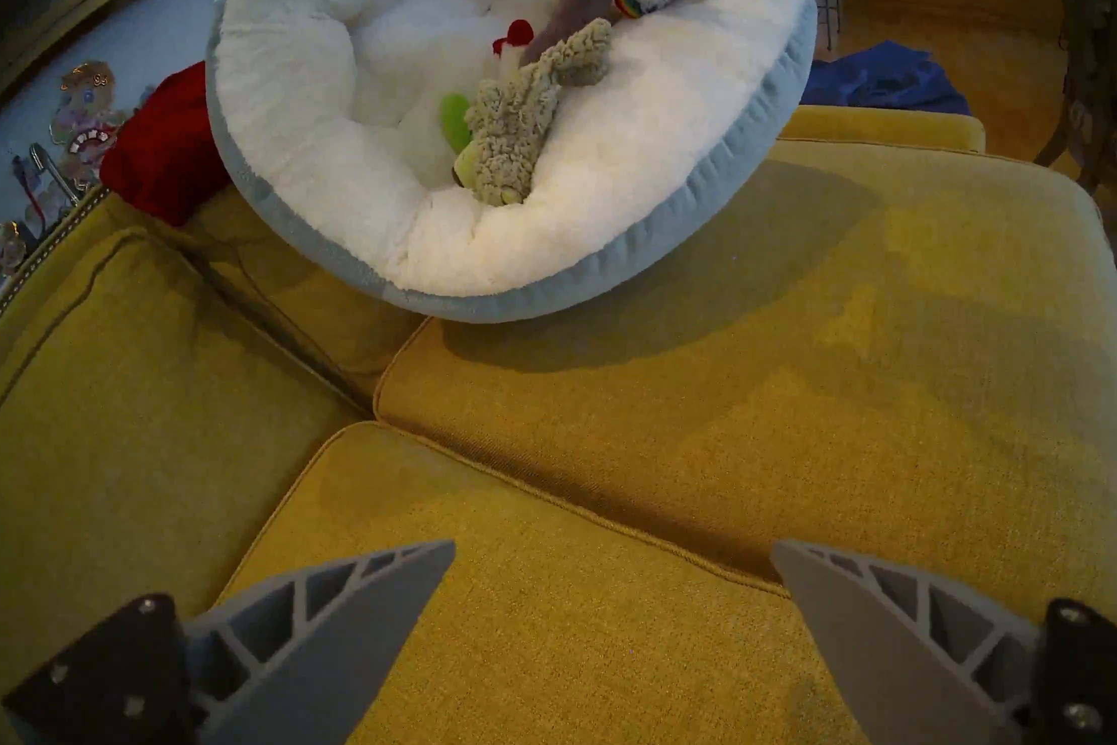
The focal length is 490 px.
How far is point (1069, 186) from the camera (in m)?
0.454
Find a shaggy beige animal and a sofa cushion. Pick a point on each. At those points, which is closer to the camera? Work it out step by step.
Shaggy beige animal: at (511, 119), depth: about 31.4 cm
Sofa cushion: at (885, 362), depth: about 34.6 cm
Compare the depths: 31.4 < 34.6
Closer: shaggy beige animal
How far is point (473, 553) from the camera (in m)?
0.325
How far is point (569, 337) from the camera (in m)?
0.424
